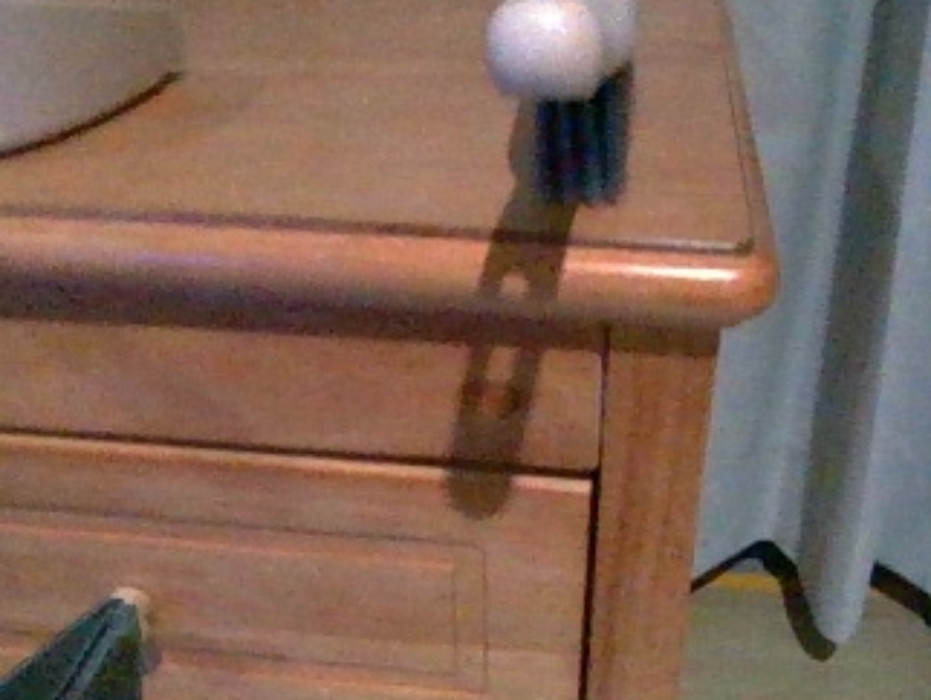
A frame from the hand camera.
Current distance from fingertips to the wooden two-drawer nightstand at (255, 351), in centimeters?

31.3 cm

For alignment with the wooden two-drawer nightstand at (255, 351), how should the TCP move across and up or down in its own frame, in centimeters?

left by 9.6 cm, down by 11.8 cm

